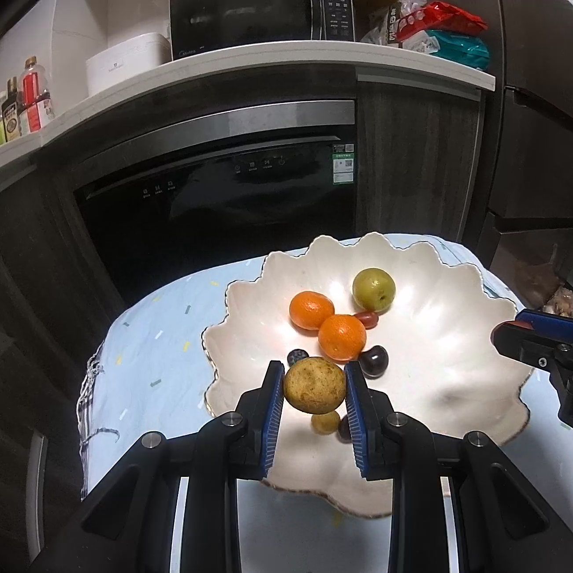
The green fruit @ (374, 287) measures 4.8 cm across.
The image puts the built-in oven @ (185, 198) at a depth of 45.4 cm.
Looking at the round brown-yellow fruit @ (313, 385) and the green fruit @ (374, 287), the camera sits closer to the round brown-yellow fruit.
